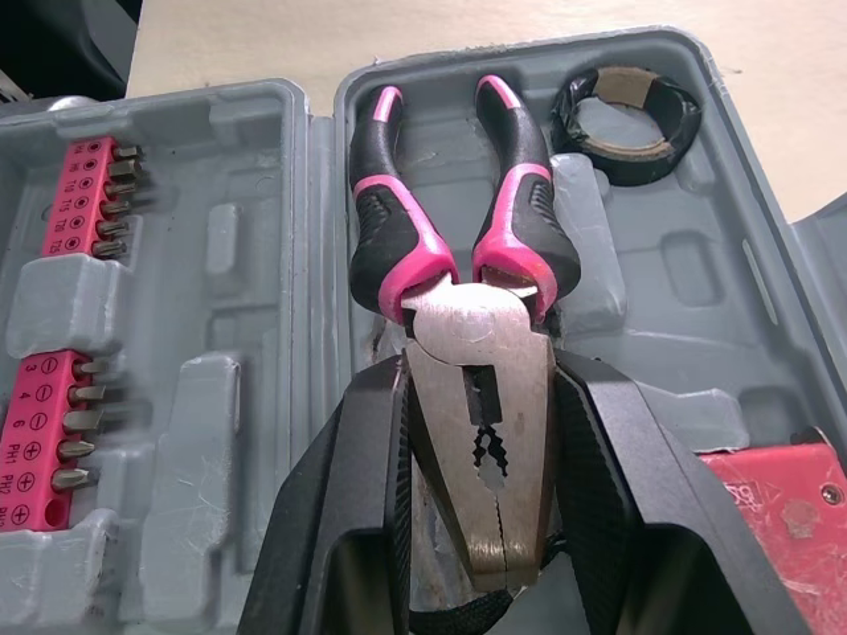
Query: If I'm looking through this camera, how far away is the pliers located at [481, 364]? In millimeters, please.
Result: 88 millimeters
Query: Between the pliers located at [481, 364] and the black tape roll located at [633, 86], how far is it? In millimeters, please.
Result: 136 millimeters
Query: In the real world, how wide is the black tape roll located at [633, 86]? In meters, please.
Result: 0.044 meters
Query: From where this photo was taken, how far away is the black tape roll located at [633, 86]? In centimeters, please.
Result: 17.4 centimeters
